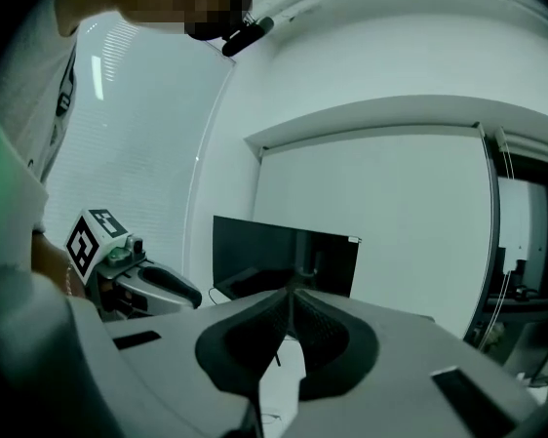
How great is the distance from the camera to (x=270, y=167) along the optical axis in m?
0.936

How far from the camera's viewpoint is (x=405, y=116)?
0.424m

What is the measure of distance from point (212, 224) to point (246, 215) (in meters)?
0.235

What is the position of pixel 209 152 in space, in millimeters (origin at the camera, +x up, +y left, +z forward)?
(372, 376, 768)

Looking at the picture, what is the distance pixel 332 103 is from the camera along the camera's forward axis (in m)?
0.550

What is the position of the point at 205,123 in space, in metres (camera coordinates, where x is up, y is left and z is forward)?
(0.543, 0.409, 0.725)

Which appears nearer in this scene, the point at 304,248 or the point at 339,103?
the point at 304,248

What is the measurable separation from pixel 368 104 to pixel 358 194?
1.381ft

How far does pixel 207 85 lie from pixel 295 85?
544 millimetres

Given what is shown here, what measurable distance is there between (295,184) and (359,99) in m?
0.538

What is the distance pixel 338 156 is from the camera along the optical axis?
2.131 feet

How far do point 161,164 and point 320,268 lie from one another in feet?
2.789

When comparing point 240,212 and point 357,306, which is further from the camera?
point 240,212

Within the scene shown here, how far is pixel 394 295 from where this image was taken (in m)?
0.456

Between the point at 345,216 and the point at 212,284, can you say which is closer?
the point at 345,216

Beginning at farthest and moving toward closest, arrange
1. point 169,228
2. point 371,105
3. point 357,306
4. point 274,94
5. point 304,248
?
point 274,94
point 169,228
point 371,105
point 304,248
point 357,306

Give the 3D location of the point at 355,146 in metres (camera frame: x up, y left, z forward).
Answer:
(0.349, -0.388, 0.596)

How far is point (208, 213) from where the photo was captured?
2.697 feet

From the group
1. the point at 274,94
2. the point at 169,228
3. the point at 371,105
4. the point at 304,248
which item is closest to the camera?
the point at 304,248

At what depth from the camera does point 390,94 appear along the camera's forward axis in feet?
1.244

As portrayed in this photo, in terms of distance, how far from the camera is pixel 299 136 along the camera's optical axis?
792mm

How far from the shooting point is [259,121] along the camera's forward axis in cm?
86.0

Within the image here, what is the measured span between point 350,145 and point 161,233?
1065 mm
